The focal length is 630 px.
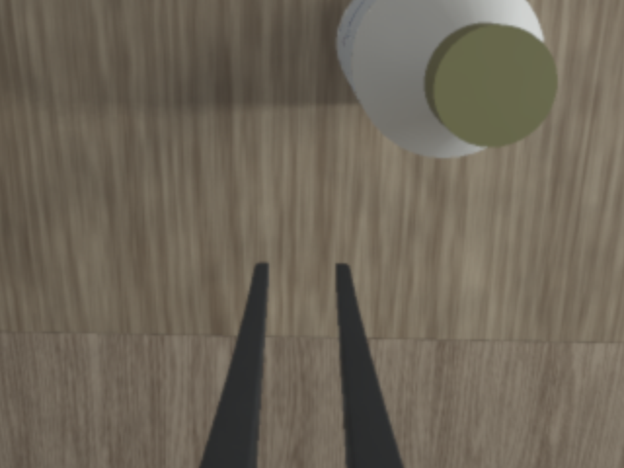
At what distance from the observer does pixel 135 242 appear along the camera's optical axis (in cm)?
34.4

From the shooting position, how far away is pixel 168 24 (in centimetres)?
30.3

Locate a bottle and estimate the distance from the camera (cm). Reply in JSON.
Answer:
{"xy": [463, 75], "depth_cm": 15.2}

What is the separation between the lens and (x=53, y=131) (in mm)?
322

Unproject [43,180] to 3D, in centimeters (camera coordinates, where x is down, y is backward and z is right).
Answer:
(-2.9, -33.1, -14.2)

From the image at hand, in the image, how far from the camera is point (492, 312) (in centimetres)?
36.2

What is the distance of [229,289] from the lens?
1.164 ft

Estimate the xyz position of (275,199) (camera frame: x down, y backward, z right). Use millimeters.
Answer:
(-19, -337, -19)

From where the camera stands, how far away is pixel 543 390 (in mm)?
1204

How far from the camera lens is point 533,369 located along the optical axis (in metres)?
1.19

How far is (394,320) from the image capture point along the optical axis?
0.36 metres
